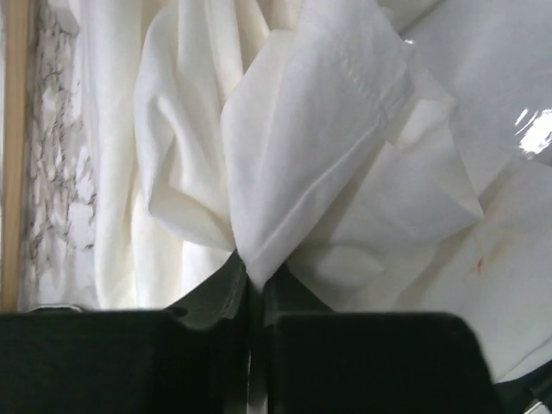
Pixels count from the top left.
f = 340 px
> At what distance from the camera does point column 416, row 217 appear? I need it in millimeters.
138 millimeters
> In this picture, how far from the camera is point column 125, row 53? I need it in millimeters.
172 millimeters
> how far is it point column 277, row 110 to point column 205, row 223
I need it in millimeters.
61 millimeters
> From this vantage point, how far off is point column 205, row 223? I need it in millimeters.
149 millimeters
